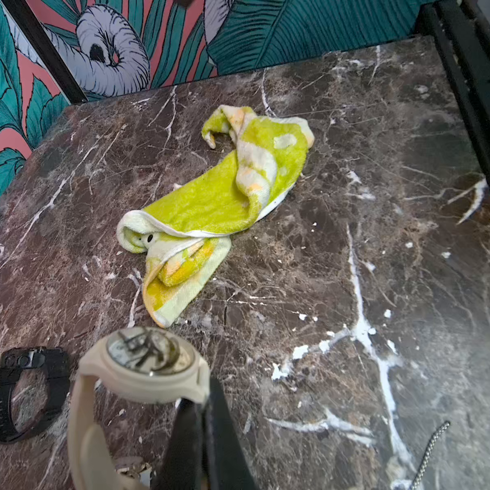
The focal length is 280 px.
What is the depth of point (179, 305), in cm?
28.3
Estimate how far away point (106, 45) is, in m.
0.600
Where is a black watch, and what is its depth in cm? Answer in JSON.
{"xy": [37, 358], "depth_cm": 25.6}
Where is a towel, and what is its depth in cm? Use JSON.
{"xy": [182, 228], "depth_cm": 29.3}
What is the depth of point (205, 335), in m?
0.263
